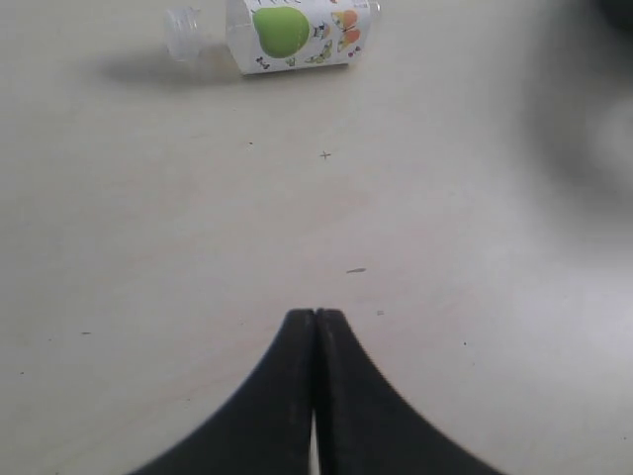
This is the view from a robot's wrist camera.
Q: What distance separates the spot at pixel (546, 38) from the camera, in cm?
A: 56.9
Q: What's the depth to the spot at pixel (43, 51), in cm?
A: 40.2
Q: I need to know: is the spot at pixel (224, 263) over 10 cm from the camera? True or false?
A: true
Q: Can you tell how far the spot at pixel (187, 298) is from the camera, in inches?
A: 11.5
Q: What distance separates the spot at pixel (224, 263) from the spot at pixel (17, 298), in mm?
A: 115
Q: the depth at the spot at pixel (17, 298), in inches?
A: 10.8
